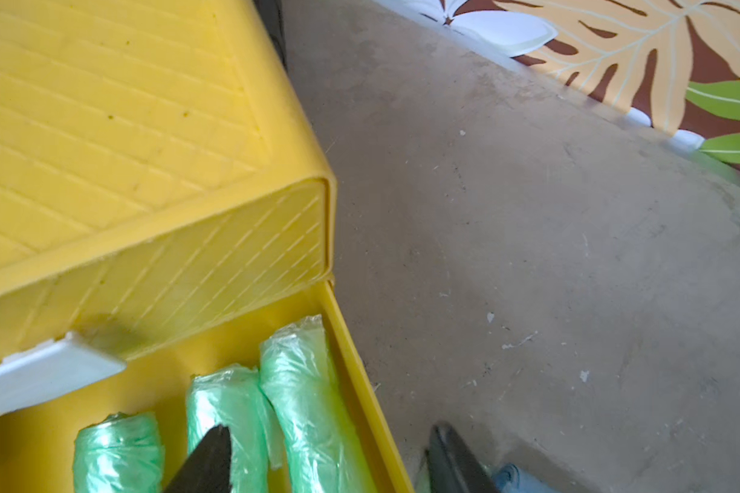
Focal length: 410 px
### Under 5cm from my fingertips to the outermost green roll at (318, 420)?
No.

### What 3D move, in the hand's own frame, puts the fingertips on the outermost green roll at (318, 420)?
0.5cm left, 6.9cm down, 6.1cm forward.

